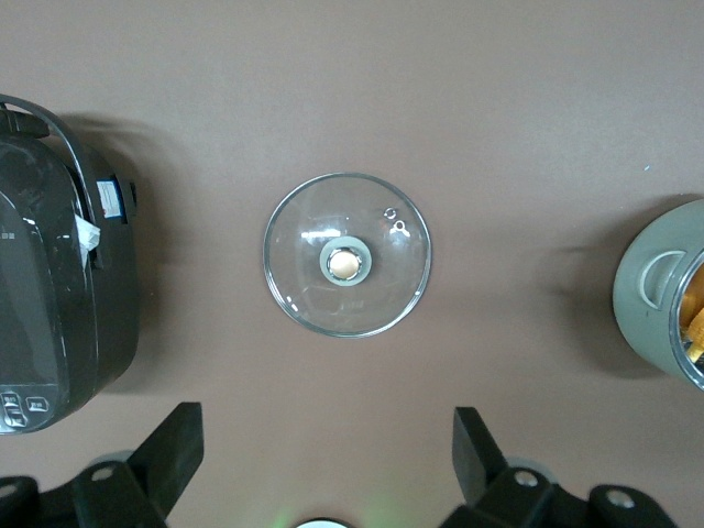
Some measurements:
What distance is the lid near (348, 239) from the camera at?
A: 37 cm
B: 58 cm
B
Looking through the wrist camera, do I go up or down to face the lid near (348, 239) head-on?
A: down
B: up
B
